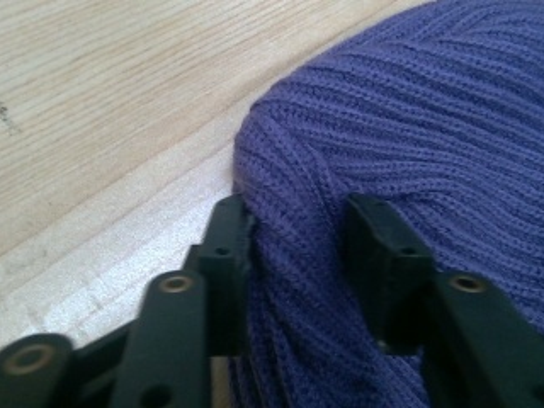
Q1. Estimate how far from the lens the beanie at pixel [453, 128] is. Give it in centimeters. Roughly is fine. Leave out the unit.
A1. 15

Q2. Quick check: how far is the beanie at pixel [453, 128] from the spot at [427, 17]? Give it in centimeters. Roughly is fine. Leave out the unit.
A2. 5

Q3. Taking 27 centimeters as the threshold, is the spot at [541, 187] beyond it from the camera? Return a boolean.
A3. False

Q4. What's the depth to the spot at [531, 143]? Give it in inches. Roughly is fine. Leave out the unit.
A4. 6

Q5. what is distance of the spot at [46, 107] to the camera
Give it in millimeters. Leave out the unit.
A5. 152

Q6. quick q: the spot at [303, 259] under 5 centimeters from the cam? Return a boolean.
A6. False

